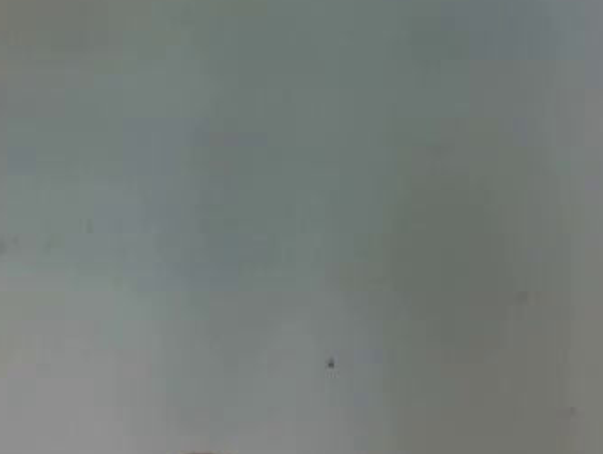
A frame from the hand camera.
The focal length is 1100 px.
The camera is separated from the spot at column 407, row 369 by 35.1 centimetres.
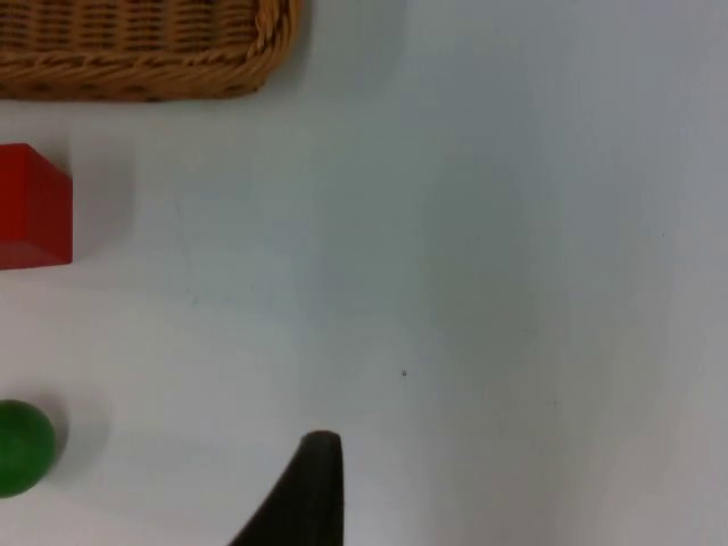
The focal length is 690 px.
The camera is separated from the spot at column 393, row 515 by 33.7 centimetres.
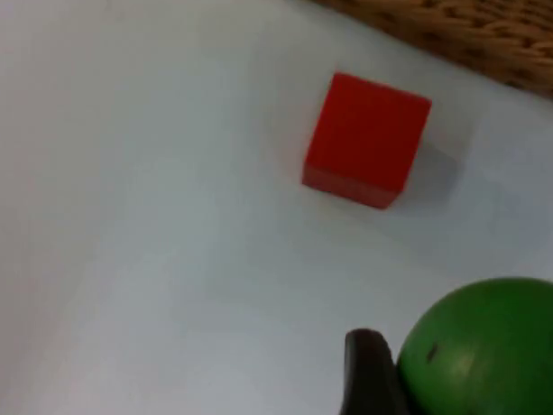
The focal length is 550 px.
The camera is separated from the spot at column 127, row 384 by 28.9 centimetres.
